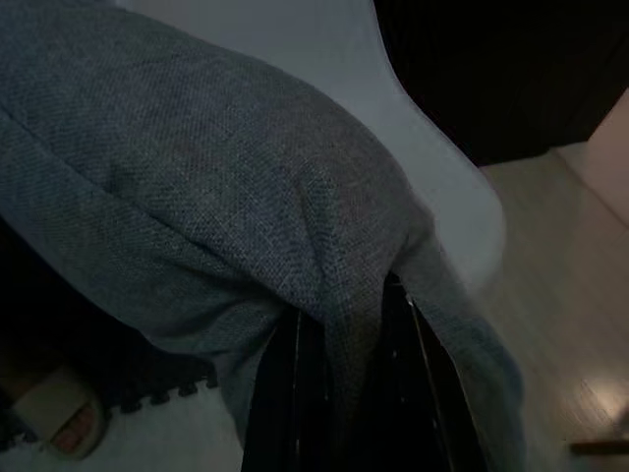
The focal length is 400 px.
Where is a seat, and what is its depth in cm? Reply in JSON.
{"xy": [433, 166], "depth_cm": 56.7}
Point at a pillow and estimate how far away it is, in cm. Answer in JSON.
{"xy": [198, 198], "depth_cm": 8.7}
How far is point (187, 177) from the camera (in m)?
0.088
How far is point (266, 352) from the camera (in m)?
0.076
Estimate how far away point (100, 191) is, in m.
0.096
